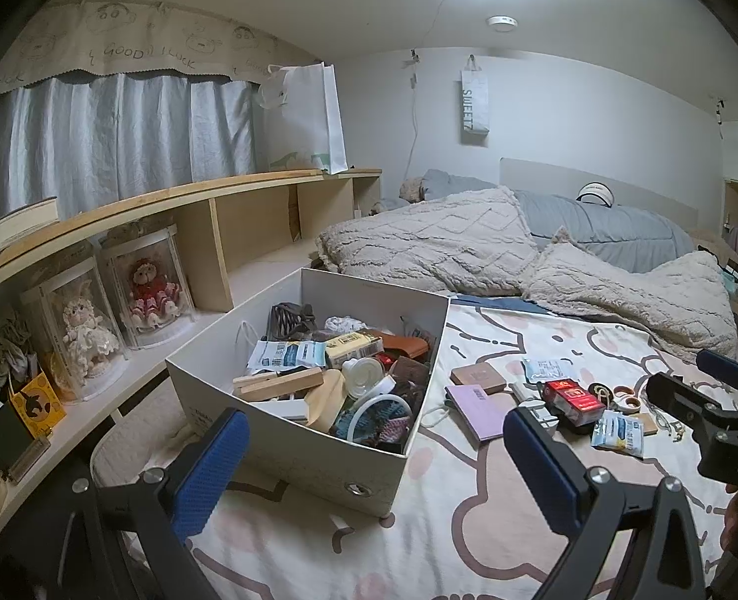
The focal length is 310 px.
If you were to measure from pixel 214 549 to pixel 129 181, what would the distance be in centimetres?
82.7

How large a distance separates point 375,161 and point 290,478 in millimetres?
1415

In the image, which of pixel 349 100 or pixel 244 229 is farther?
pixel 349 100

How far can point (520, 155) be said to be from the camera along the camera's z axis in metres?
1.136

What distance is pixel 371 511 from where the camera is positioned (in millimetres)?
244

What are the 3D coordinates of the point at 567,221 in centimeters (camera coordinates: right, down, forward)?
(69.5, -29.2, 89.1)

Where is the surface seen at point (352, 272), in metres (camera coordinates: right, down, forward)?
(-0.037, -0.062, 0.697)

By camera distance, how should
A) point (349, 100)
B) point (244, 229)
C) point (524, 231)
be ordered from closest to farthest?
point (524, 231) → point (244, 229) → point (349, 100)

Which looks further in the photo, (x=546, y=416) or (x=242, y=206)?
(x=242, y=206)

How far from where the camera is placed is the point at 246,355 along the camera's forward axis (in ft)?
1.343

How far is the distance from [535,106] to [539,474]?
1487 mm

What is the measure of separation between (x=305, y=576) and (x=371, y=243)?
68.9cm

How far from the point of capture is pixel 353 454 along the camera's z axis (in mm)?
210

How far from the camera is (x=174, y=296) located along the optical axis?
1.780 ft

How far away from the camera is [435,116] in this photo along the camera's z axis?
119.8cm

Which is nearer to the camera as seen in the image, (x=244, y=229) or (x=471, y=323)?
(x=471, y=323)

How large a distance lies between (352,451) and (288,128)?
952 mm

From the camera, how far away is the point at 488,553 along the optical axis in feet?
0.633

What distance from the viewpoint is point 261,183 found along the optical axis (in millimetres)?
649

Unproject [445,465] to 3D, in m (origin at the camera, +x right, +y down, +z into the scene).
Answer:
(0.087, 0.185, 0.301)

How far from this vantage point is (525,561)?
6.95 inches

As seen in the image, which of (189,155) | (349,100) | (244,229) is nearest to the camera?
(189,155)

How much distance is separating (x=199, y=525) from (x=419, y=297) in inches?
17.36
